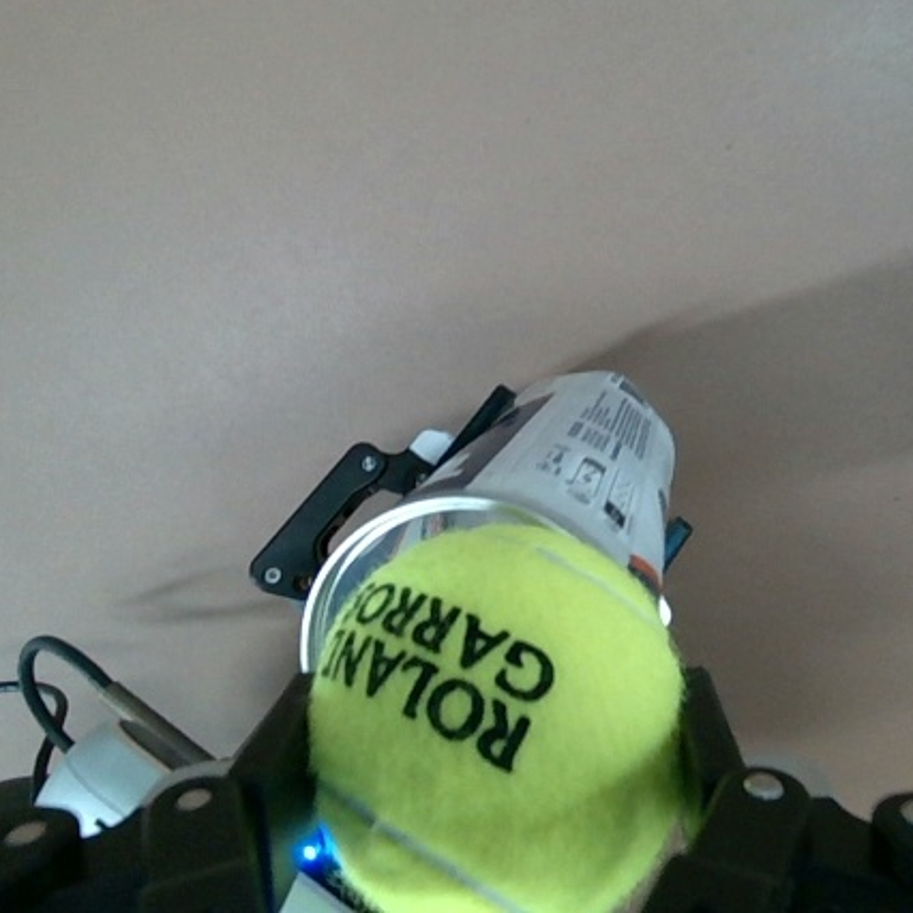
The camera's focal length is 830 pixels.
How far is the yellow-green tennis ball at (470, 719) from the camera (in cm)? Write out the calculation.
Physical span ≈ 5.9 cm
Endpoints: (309, 719), (676, 719)
Apparent span = 676 − 309 = 367 px
Depth = focal length × physical span / apparent span = 830 × 5.9 / 367 = 13.3 cm
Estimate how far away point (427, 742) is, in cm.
12.1
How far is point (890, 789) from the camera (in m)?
0.398
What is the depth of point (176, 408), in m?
0.430
